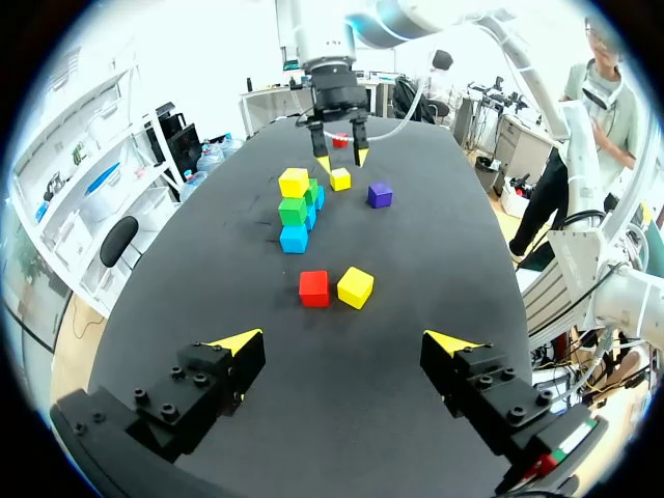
nearer item, the point at (x=381, y=307) vs the point at (x=289, y=358) ... the point at (x=289, y=358)
est. distance the point at (x=334, y=280) to the point at (x=208, y=272) ... 196 millimeters
camera-to-point at (x=416, y=280) distance ... 270 millimeters
greater camera distance (the point at (x=376, y=112), the point at (x=334, y=280)) ... the point at (x=376, y=112)
the point at (x=208, y=272) depth from viewpoint ... 290 millimeters
lens-to-point at (x=453, y=350) distance ... 76 millimeters
the point at (x=453, y=350) ↔ the point at (x=381, y=307) distance ... 175 millimeters
